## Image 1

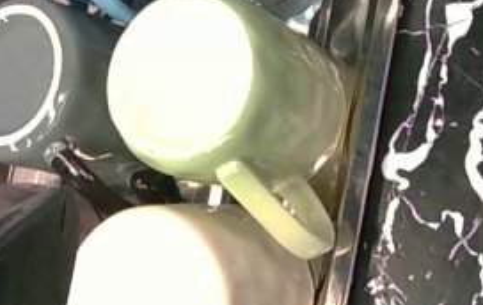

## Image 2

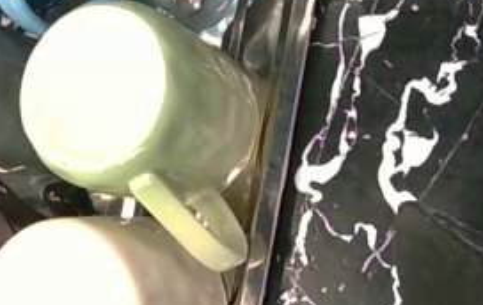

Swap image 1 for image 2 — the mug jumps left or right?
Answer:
left
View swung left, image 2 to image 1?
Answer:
yes
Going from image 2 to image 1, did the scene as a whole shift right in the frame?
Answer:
yes
